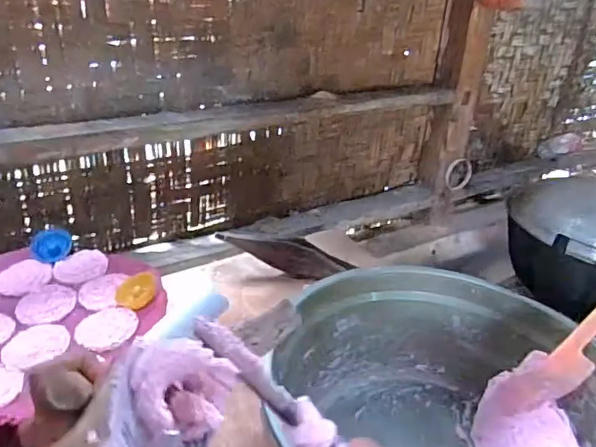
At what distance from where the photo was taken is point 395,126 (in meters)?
1.305

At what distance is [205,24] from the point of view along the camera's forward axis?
954 mm

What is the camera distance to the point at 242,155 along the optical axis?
3.588ft

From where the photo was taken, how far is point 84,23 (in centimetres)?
86.1

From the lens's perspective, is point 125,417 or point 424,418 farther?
point 424,418

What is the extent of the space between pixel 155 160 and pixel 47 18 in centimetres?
30.4

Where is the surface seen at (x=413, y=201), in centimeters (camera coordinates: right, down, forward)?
(30.5, -6.1, 135.0)

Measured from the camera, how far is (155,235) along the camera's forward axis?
1060mm

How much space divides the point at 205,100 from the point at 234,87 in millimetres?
71

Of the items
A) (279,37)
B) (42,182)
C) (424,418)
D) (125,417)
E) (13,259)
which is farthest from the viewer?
(279,37)

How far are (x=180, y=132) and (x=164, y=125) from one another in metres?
0.036

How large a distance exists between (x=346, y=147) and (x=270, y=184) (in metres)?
0.225

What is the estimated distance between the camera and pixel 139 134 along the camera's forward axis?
0.870 m

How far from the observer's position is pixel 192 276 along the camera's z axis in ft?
3.197

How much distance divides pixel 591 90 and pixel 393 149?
0.803 metres

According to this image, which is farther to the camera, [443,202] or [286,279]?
[443,202]

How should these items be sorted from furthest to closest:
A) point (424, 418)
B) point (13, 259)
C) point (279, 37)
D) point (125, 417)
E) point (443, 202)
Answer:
1. point (443, 202)
2. point (279, 37)
3. point (13, 259)
4. point (424, 418)
5. point (125, 417)

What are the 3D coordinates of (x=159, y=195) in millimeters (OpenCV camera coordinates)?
(-279, -59, 1025)

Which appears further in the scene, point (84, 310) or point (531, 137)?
point (531, 137)

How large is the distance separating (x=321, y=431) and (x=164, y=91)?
77.9 cm

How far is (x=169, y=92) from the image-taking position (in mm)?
954

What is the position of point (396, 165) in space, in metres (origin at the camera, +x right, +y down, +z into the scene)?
(0.264, -0.156, 1.356)

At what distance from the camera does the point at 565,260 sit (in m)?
1.027
